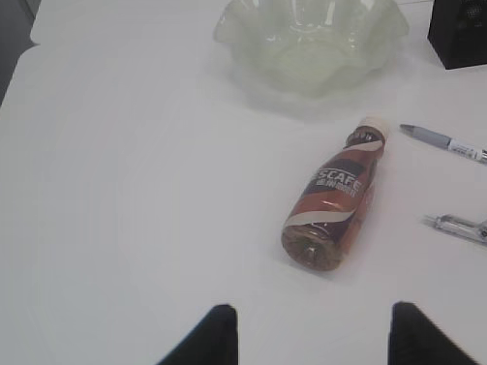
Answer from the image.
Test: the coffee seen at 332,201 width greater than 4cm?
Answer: yes
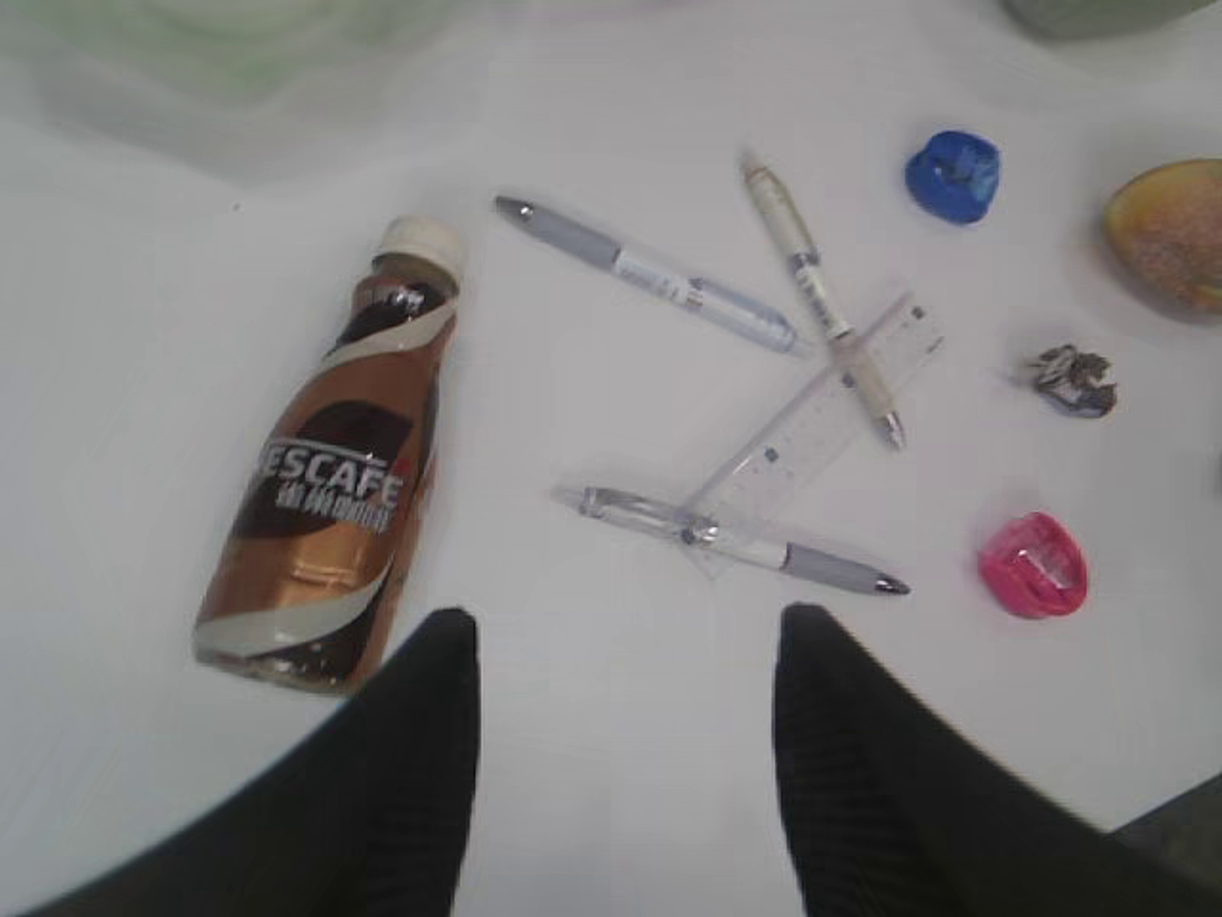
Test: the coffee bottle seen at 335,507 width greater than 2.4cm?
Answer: yes
